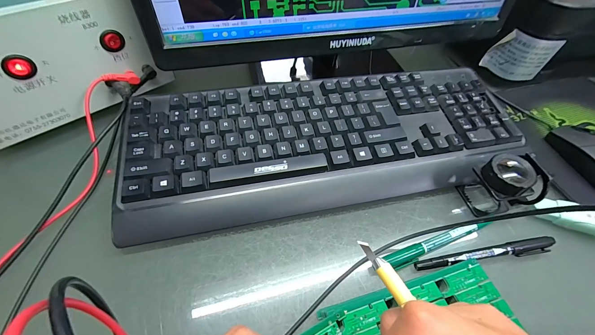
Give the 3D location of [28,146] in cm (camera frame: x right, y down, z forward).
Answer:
(-30.0, -2.3, 29.3)

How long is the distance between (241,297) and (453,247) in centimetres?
20.0

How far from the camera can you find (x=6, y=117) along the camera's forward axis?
25.8cm

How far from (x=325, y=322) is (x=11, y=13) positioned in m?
0.346

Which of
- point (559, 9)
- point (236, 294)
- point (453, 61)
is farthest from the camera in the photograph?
point (453, 61)

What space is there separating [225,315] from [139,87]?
0.898 ft

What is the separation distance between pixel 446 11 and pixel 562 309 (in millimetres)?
334

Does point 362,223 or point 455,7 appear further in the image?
point 455,7

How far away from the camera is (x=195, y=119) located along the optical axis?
0.272 metres

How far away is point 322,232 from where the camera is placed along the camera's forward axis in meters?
0.249

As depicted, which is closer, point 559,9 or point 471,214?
point 471,214

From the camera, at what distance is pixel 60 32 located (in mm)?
243

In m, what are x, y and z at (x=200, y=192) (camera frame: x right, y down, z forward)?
(-0.088, 0.023, 0.238)

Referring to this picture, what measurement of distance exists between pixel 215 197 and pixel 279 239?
7.0 centimetres

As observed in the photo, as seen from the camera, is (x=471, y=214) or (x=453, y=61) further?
(x=453, y=61)

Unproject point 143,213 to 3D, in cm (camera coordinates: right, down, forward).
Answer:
(-13.4, 4.0, 23.0)

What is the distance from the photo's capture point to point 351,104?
30.2cm

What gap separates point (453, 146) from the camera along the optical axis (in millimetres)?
288

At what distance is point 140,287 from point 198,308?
5.2 cm

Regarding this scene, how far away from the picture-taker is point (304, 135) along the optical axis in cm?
27.5

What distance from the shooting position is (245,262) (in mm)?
227

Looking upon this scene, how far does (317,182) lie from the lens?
257mm

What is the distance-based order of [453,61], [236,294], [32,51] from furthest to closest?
1. [453,61]
2. [32,51]
3. [236,294]
